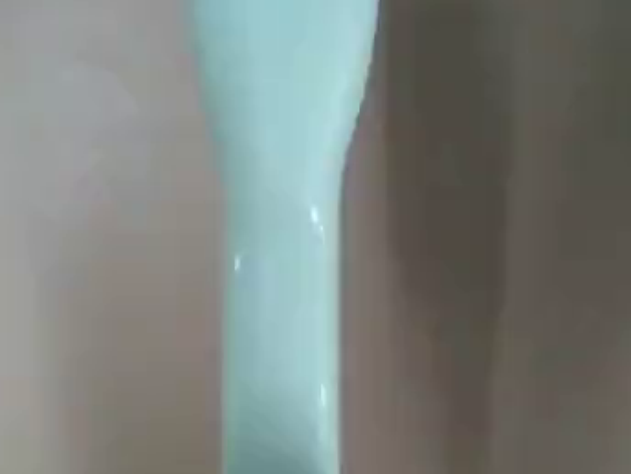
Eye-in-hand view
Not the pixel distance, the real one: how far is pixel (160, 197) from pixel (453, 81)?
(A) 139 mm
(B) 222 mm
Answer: A
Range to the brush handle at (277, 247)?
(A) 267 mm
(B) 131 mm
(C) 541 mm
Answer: B
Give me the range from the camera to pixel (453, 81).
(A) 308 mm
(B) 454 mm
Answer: A
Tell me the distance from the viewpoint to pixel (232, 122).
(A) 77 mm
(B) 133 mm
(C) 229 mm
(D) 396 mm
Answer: B
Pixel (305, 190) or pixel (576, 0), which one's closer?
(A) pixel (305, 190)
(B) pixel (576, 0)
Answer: A
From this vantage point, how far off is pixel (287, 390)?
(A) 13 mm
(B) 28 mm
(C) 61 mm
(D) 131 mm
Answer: D
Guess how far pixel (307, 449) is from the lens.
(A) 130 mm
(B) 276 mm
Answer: A
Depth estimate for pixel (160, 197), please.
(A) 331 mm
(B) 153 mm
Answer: A
